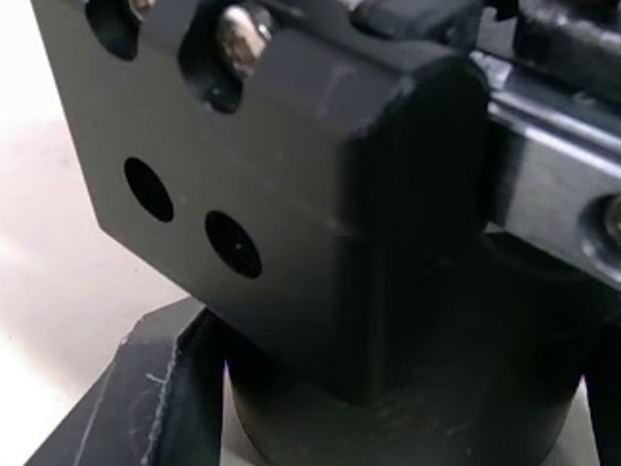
How far does the spot at pixel x=206, y=407 lie from the point of view of this shot (mm)? No need to be exact. -> 78 millimeters
Need depth of the spot at pixel x=98, y=324 from the camera. I need it in mm. No need to be exact. -> 110 millimeters
160 millimeters: is the spot at pixel x=559, y=330 farther than that from the camera? -> no
Tell me the distance between the spot at pixel x=604, y=244 and the spot at pixel x=559, y=330. I need it in mm. No need to be exact. -> 16 millimeters
I need to know if the spot at pixel x=166, y=269 is closer than 40 millimeters to the camera. -> no
